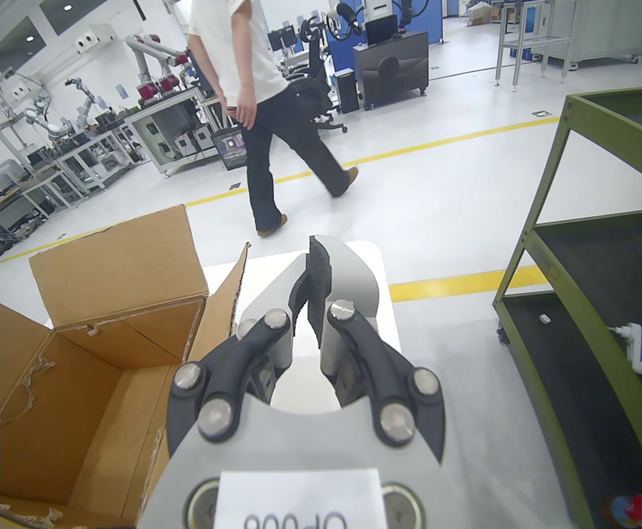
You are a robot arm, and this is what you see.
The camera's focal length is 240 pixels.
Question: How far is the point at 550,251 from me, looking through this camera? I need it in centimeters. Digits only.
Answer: 52.9

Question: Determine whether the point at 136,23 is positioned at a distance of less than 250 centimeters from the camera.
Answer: no

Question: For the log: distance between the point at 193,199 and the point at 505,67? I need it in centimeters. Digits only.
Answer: 449.4

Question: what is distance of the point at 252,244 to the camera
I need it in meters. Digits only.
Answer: 1.734

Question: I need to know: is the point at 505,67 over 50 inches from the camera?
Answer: yes

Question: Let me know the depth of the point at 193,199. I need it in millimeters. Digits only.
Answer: 2602

